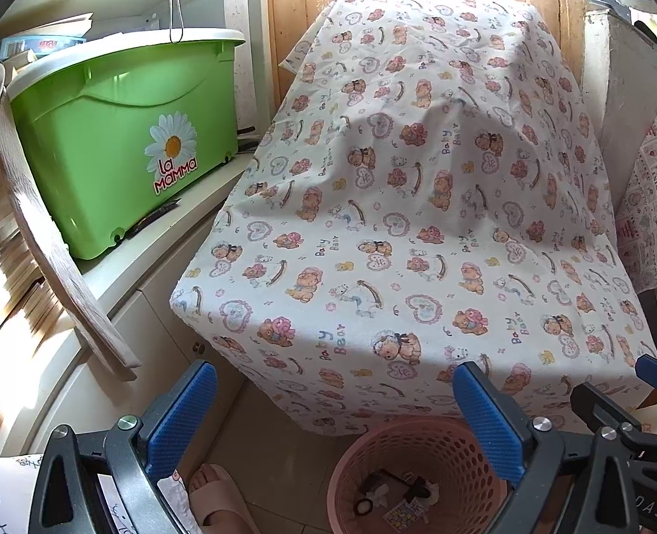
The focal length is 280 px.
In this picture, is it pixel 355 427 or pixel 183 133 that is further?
pixel 355 427

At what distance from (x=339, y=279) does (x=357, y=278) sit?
16 mm

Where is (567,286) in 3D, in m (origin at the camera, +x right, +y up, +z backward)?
(0.277, -0.019, -0.240)

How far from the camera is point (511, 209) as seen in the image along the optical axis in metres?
0.307

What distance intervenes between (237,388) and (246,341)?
1.391ft

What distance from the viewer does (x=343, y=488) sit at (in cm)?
31.0

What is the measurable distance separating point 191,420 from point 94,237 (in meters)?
0.323

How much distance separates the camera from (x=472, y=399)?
0.278ft

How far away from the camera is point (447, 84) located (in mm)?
276

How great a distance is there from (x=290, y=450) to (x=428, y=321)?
0.456 meters

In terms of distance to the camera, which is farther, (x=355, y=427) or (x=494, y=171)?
(x=355, y=427)

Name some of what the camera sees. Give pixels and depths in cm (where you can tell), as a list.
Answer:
- pink perforated waste basket [367,526]
- bear-print cloth [404,213]: 33.5 cm
- wooden slat [54,259]

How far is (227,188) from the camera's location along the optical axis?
0.441 metres

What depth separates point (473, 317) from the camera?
8.77 inches

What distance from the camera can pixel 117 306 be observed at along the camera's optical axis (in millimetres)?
266

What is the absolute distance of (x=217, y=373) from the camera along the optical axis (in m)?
0.494

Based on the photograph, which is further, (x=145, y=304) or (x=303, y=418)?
(x=303, y=418)

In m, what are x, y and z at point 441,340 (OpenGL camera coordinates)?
(0.090, -0.058, -0.206)
